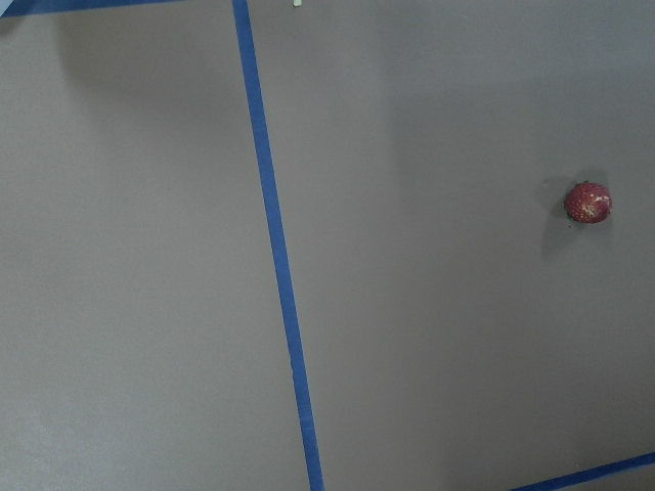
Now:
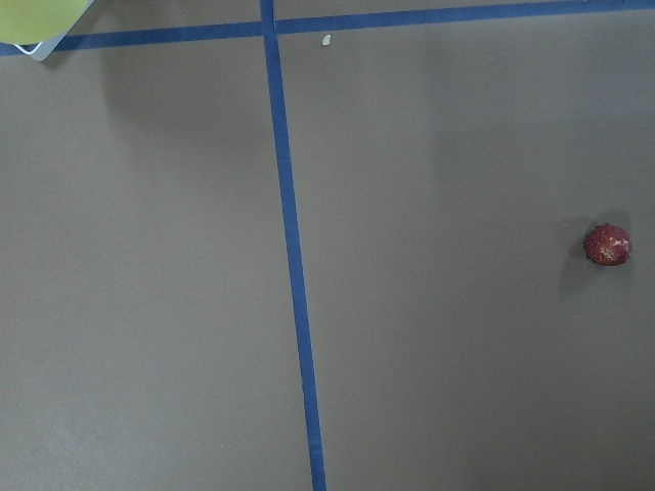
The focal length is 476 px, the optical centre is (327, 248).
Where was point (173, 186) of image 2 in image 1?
[143, 160]
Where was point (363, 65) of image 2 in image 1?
[337, 26]
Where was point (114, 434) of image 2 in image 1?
[94, 425]
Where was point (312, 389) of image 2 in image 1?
[301, 364]
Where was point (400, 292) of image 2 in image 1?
[386, 260]
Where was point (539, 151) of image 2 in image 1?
[518, 111]
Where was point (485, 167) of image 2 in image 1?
[465, 129]
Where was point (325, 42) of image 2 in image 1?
[297, 2]
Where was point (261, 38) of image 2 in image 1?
[229, 0]
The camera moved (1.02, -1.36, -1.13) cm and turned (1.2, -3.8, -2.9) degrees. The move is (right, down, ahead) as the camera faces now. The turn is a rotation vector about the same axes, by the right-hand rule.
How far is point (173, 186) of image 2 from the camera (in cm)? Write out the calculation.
Same point in image 1: (143, 160)
Lens distortion: small
With the camera's turn undone = (143, 160) rotated by (-1.2, 3.8, 2.9) degrees = (183, 164)
Disparity in y = 164 - 186 = -22 px
Pixels from centre = 164 - 248 = -84 px
Depth = (focal length * move down - pixels from centre * move ahead) / disparity = (476 * (-1.36) - (-84) * (-1.13)) / (-22) = (-647.36 - 94.92) / (-22) = -742.28 / (-22) = 33.7 cm
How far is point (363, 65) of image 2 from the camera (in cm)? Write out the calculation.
Same point in image 1: (337, 26)
Lens distortion: small
With the camera's turn undone = (337, 26) rotated by (-1.2, 3.8, 2.9) degrees = (379, 39)
Disparity in y = 39 - 65 = -26 px
Pixels from centre = 39 - 248 = -209 px
Depth = (focal length * move down - pixels from centre * move ahead) / disparity = (476 * (-1.36) - (-209) * (-1.13)) / (-26) = (-647.36 - 236.17) / (-26) = -883.53 / (-26) = 34.0 cm
